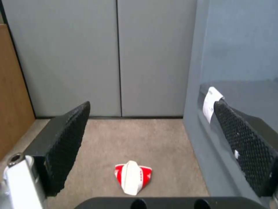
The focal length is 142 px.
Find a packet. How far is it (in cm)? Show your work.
Pixel: (132, 177)
Edges: (114, 171), (147, 184)
Apparent size = √((147 - 114)² + (184 - 171)²) = 35 px
True size ≈ 14.9 cm
Distance from the camera = focal length × true size / apparent size = 142 × 14.9 / 35 = 60.5 cm
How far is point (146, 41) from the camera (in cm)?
78.2
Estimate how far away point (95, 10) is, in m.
0.715
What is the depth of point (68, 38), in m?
0.763
